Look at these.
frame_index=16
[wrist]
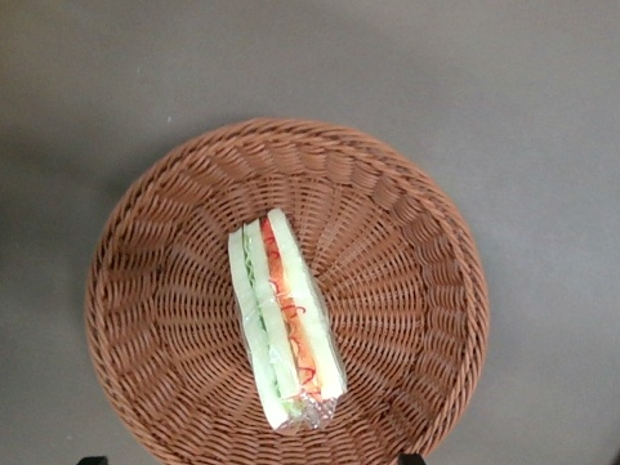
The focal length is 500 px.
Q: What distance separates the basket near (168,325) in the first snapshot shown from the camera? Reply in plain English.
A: I'd say 404 millimetres.
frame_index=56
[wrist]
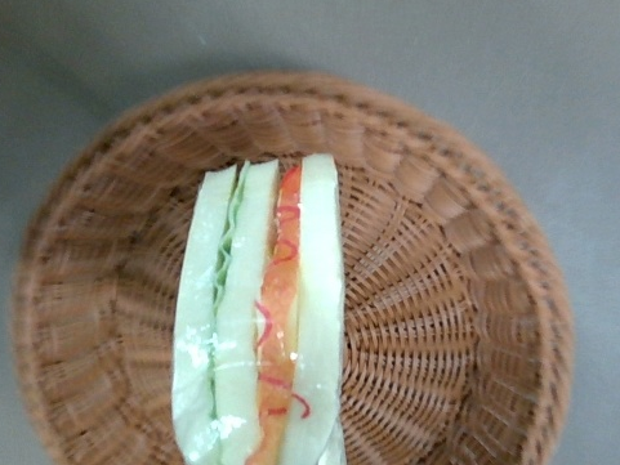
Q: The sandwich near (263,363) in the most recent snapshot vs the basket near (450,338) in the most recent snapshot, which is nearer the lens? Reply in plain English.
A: It looks like the sandwich is nearer.
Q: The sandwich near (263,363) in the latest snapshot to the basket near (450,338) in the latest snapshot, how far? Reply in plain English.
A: ~182 millimetres
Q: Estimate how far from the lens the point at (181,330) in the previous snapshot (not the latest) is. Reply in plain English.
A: Depth: 405 millimetres.
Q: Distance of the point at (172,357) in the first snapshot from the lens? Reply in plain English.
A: Approximately 407 millimetres.
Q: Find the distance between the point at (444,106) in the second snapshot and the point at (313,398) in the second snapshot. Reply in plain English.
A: approx 200 millimetres
